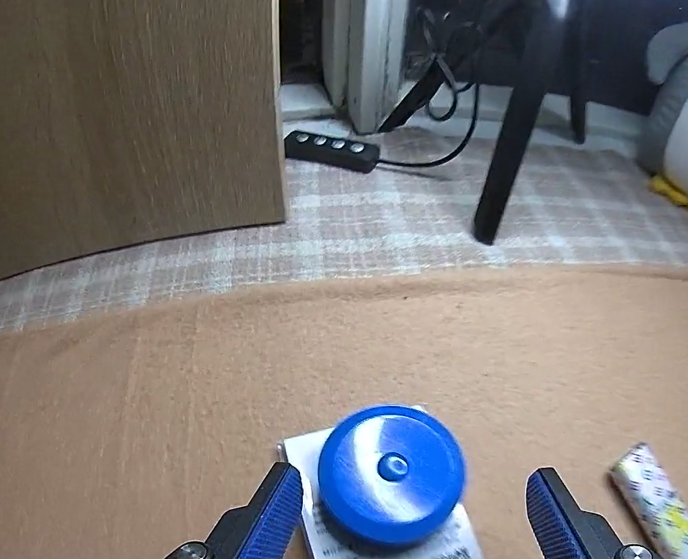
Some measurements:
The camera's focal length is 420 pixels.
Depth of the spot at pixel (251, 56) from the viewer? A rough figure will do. ~18 cm
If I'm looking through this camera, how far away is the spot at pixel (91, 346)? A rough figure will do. ~19 cm
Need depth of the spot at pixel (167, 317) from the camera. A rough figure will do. ~20 cm
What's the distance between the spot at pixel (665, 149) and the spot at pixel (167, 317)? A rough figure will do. ~38 cm
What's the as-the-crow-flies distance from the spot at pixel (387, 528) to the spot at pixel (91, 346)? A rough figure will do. ~18 cm
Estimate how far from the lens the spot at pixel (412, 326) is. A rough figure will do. ~19 cm
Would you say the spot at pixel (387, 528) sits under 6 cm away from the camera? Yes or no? No
